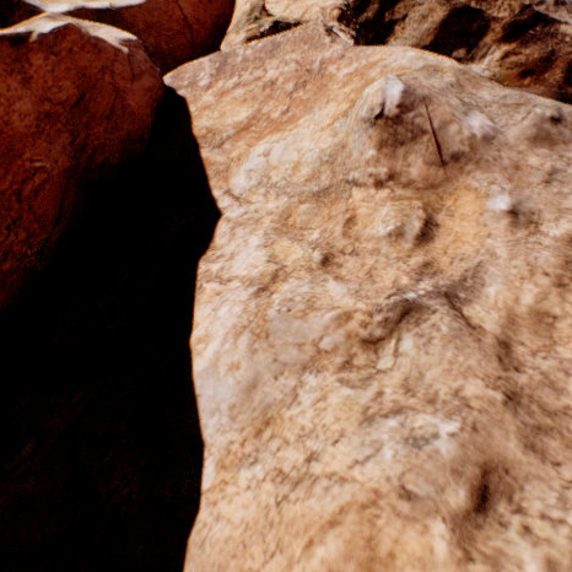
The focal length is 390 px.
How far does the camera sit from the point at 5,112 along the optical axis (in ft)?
36.1

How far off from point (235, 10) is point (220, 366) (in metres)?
31.0

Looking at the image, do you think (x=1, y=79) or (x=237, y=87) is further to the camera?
(x=237, y=87)

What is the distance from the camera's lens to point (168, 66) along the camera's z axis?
1166 inches

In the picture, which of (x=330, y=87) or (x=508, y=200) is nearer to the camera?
(x=508, y=200)

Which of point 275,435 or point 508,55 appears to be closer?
point 275,435

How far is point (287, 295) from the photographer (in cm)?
1095

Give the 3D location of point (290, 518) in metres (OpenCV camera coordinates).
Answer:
(0.12, 4.08, 7.27)

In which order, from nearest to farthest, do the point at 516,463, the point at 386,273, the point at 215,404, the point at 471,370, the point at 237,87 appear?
the point at 516,463
the point at 471,370
the point at 215,404
the point at 386,273
the point at 237,87

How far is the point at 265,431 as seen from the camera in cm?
899

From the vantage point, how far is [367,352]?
31.5ft

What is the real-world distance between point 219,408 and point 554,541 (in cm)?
695

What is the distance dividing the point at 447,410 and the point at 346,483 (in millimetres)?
2362

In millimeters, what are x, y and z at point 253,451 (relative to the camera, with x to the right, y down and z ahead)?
(-647, 3529, 8848)

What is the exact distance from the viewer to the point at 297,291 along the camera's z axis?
1099 cm

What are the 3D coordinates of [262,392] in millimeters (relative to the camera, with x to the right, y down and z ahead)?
(-520, 2524, 9737)

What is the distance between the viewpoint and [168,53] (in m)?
29.0

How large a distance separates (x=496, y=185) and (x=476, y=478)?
8.34m

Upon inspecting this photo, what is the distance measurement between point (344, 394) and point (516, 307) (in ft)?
16.3

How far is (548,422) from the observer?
7591mm

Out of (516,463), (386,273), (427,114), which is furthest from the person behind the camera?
(427,114)

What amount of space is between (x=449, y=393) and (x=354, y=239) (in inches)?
218

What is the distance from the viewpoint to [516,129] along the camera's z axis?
39.4 feet
